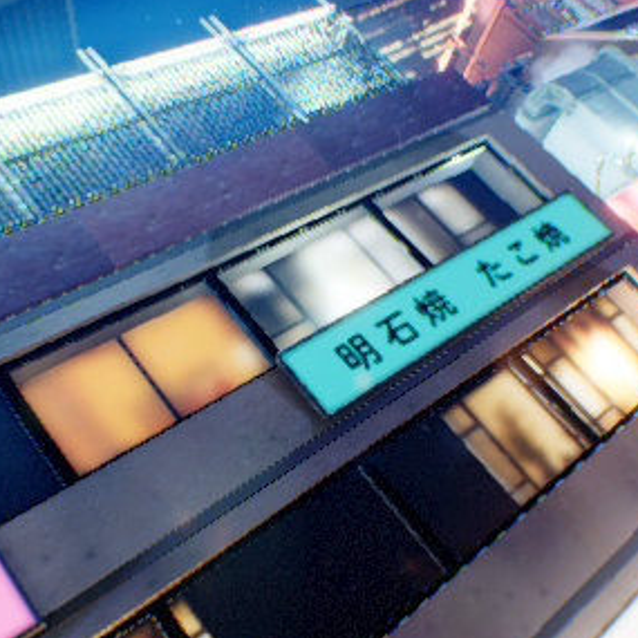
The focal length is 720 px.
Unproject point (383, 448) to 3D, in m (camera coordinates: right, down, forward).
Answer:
(0.79, 1.63, 8.74)

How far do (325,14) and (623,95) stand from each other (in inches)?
285

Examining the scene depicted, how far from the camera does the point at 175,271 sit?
869 centimetres

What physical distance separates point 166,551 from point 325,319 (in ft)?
13.1

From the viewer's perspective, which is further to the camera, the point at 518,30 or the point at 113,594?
the point at 518,30

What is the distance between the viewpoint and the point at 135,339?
8722 mm

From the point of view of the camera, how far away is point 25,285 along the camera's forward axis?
802cm

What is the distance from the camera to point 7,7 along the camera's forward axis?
1994 cm

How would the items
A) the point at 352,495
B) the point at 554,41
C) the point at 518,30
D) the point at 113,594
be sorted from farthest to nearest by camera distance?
the point at 518,30 → the point at 554,41 → the point at 352,495 → the point at 113,594

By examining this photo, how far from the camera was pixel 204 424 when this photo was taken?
7.60 metres

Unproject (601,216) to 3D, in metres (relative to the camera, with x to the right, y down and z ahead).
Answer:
(4.30, -1.51, 11.34)

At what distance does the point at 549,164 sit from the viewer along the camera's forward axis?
463 inches

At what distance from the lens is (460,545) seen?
8248 millimetres

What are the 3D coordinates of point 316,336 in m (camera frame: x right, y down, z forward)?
(-0.04, 0.25, 8.56)

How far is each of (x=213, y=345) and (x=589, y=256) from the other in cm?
570

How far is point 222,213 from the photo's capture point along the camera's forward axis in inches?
369

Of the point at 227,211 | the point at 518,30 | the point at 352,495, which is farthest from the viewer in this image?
the point at 518,30

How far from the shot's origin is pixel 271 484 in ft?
24.2

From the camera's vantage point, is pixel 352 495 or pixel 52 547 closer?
pixel 52 547

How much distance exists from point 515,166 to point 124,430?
290 inches

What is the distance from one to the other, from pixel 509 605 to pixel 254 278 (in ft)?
16.9

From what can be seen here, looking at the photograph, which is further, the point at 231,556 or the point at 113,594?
the point at 231,556

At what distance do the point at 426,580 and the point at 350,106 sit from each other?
23.2 ft
